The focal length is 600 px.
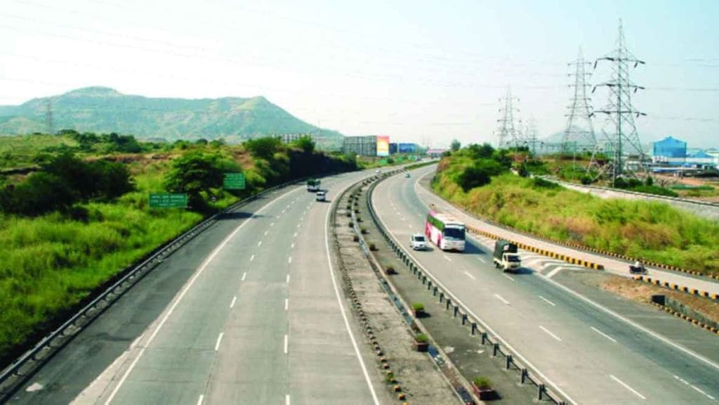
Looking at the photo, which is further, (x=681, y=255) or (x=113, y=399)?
(x=681, y=255)

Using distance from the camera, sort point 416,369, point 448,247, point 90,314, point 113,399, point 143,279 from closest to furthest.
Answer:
point 113,399
point 416,369
point 90,314
point 143,279
point 448,247

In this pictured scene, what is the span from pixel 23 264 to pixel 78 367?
2089 cm

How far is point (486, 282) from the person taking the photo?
4800 centimetres

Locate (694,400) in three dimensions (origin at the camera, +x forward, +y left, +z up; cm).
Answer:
(2614, -1459, -862)

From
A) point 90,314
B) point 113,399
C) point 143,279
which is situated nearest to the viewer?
point 113,399

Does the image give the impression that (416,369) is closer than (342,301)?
Yes

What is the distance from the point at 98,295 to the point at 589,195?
6187 cm

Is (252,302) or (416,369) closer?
(416,369)

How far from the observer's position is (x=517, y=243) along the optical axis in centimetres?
6512

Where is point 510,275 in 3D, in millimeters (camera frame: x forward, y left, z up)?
(50969, -12802, -6177)

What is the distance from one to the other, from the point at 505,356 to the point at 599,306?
48.8 feet

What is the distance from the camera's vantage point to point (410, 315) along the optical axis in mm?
38500

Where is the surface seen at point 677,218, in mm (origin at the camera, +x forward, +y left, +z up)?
(58812, -31162, -1549)

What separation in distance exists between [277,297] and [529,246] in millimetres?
32081

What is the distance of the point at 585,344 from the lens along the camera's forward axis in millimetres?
33250

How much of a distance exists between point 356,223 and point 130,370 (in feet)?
159

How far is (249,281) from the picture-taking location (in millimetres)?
45625

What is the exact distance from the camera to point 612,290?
45812mm

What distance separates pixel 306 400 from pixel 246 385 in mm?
3019

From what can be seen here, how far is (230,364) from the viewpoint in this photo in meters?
28.6

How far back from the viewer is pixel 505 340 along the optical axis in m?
33.9

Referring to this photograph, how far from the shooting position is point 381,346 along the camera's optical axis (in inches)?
1265
